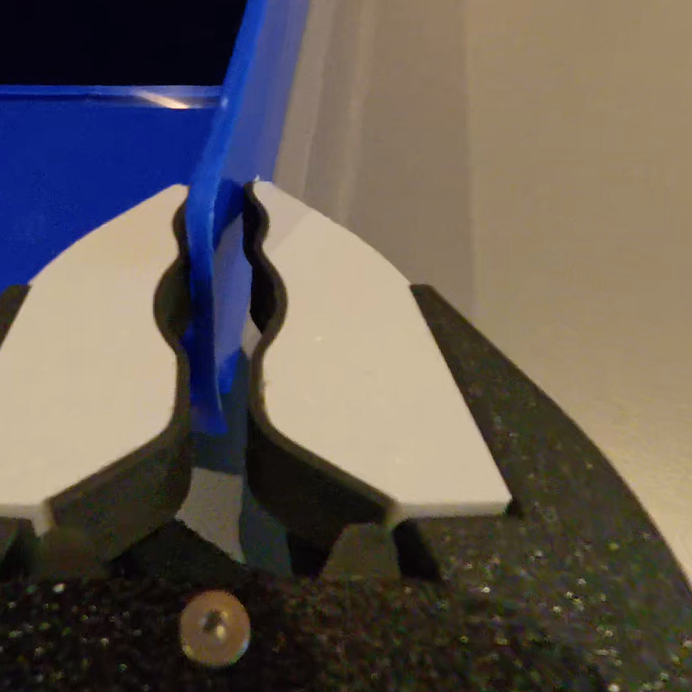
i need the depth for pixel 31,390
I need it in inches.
Around 2.8 inches
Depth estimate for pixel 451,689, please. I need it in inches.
Around 2.2 inches
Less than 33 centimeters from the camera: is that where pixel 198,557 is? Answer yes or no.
Yes
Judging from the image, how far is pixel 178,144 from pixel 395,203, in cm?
Around 9.4 centimeters
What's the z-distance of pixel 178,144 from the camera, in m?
Around 0.224 meters
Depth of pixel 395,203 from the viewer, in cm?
Around 21.2 centimeters
